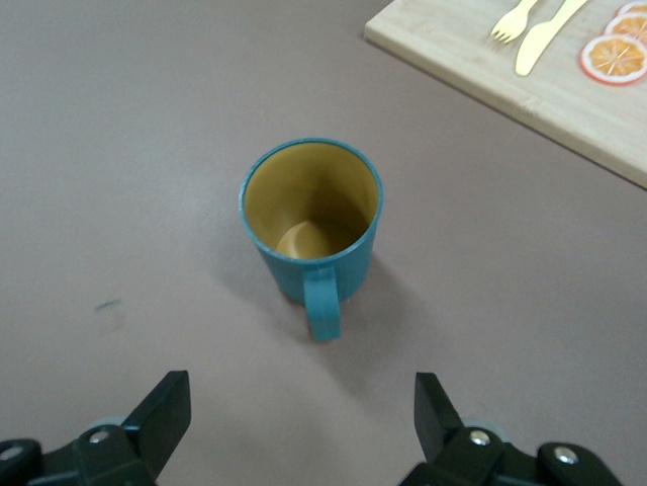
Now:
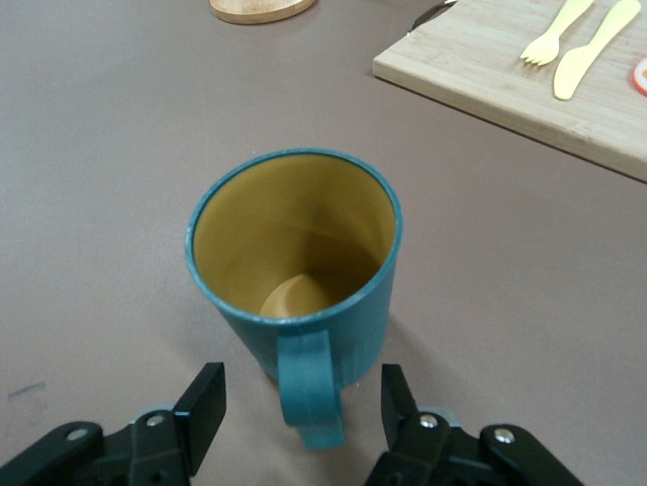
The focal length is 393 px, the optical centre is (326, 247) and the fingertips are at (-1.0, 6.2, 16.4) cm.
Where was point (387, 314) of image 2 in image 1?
[370, 253]
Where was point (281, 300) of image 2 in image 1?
[292, 238]
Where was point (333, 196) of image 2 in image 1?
[333, 170]
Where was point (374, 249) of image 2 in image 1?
[362, 209]
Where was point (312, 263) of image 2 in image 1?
[315, 212]
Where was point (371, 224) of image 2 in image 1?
[361, 191]
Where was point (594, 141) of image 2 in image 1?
[539, 115]
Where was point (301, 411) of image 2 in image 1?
[319, 318]
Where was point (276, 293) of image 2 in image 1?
[289, 233]
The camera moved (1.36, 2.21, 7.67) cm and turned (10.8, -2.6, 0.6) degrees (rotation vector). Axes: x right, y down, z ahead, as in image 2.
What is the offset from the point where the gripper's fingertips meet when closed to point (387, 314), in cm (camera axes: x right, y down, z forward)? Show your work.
Same point in image 1: (370, 253)
Lens distortion: small
With the camera's turn undone = (370, 253) rotated by (-10.8, 2.6, -0.6) degrees = (390, 328)
Shift in y = 328 - 314 = 14 px
Pixels from centre = 328 - 247 = 81 px
Depth = (focal length × move down - pixels from centre × move ahead) / shift = (393 × 2.21 - 81 × 7.67) / 14 = (868.53 - 621.27) / 14 = 247.26 / 14 = 17.7 cm
Right of the camera = (x - centre x) × depth / focal length = (387 - 326) × 17.7 / 393 = 2.7 cm
Down from the camera = (y - centre y) × depth / focal length = (314 - 247) × 17.7 / 393 = 3.0 cm
From the fingertips = (right, down, depth) - fingertips = (2.7, 3.0, 17.7) - (-1.0, 6.2, 16.4) = (3.7, -3.2, 1.3) cm
If I closed now, would that point be between the fingertips? no
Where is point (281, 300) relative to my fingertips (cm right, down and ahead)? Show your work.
Same point in image 1: (292, 238)
Lens distortion: small
With the camera's turn undone = (292, 238) rotated by (-10.8, 2.6, -0.6) degrees = (310, 313)
Shift in x = 310 - 281 = 29 px
Pixels from centre = 310 - 326 = -16 px
Depth = (focal length × move right - pixels from centre × move ahead) / shift = (393 × 1.36 - (-16) × 7.67) / 29 = (534.48 - (-122.72)) / 29 = 657.2 / 29 = 22.7 cm
Right of the camera = (x - centre x) × depth / focal length = (281 - 326) × 22.7 / 393 = -2.6 cm
Down from the camera = (y - centre y) × depth / focal length = (300 - 247) × 22.7 / 393 = 3.1 cm
From the fingertips = (right, down, depth) - fingertips = (-2.6, 3.1, 22.7) - (-1.0, 6.2, 16.4) = (-1.6, -3.1, 6.3) cm
If I closed now, would that point be between the fingertips? no
